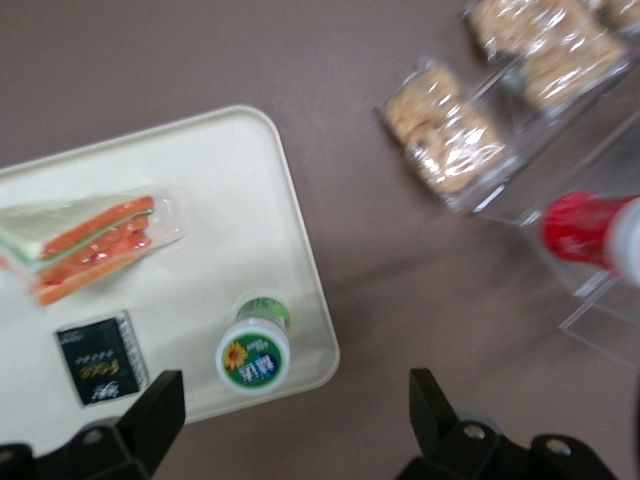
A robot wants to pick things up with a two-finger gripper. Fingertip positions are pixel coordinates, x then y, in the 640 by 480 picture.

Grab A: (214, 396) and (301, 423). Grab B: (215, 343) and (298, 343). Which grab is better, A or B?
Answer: B

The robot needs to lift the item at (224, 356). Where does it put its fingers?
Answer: [[211, 332], [302, 355]]

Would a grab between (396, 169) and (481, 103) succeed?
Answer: Yes

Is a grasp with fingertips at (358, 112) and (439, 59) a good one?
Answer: No

